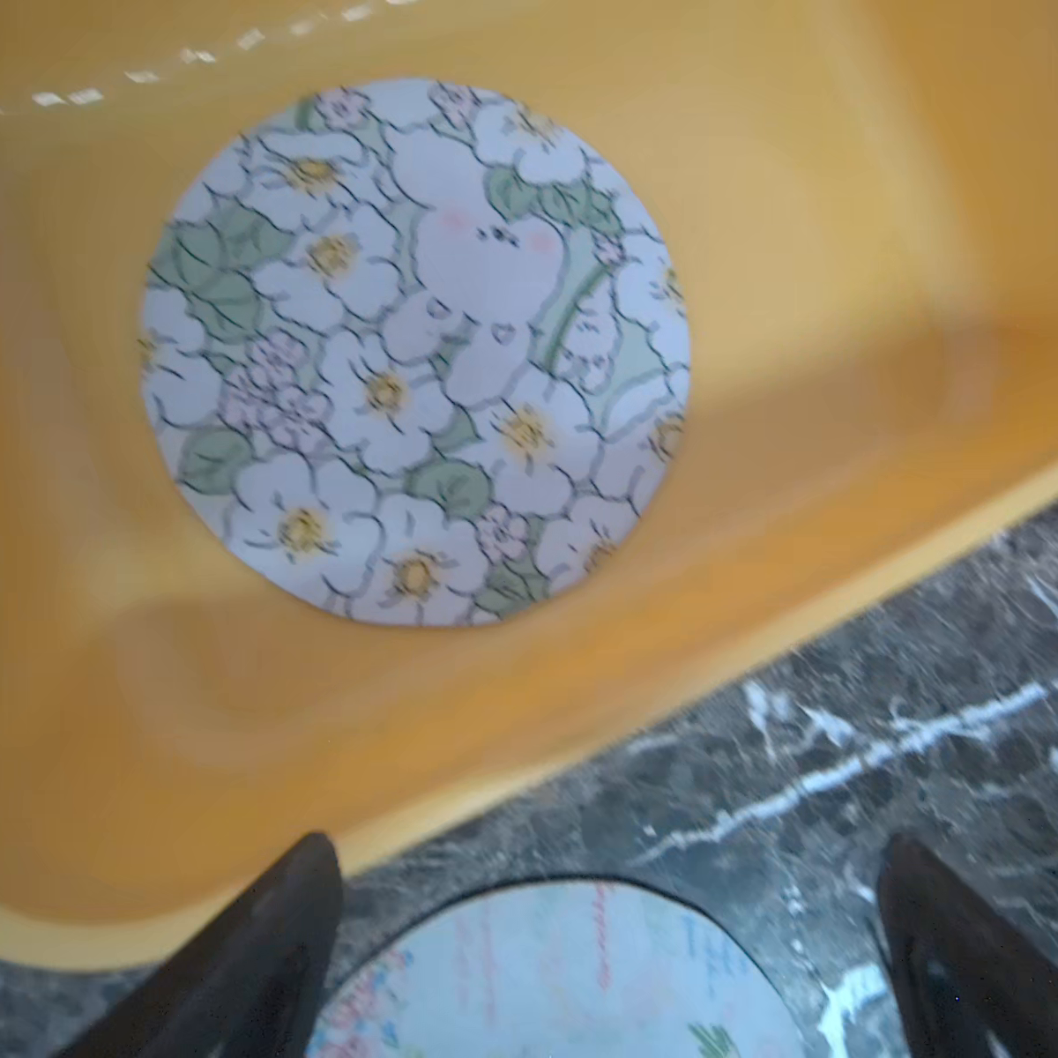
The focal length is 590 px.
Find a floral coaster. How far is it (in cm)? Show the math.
Pixel: (415, 324)
Endpoints: (140, 346), (688, 358)
Span in the image = √((688 - 140)² + (358 - 346)²) = 548 px
Physical span ≈ 17.7 cm
Distance from the camera = focal length × physical span / span in the image = 590 × 17.7 / 548 = 19.1 cm
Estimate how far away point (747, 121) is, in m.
0.227
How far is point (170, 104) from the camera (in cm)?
19.3
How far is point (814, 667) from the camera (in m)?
0.219
